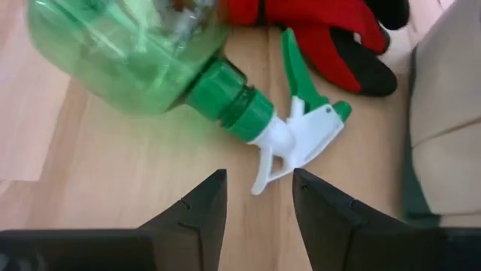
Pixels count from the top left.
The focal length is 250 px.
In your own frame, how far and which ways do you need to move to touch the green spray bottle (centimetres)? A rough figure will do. Left 5 cm; up 5 cm; forward 1 cm.
